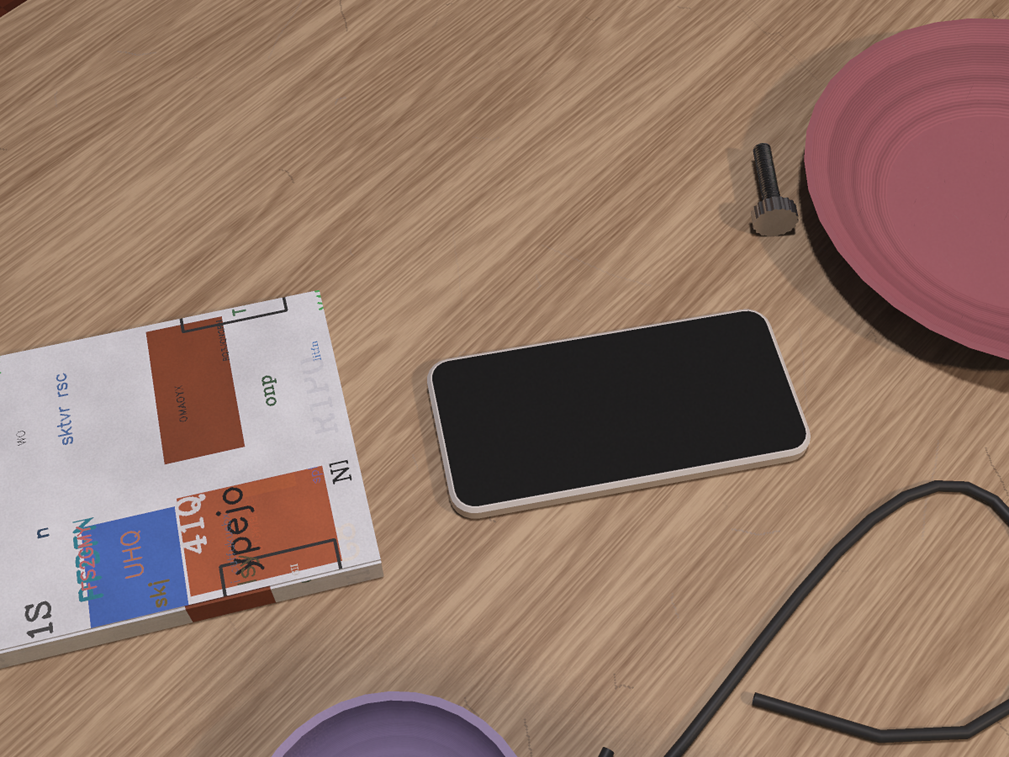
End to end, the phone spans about 5.5 inches.
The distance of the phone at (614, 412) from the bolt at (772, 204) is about 4.6 inches.
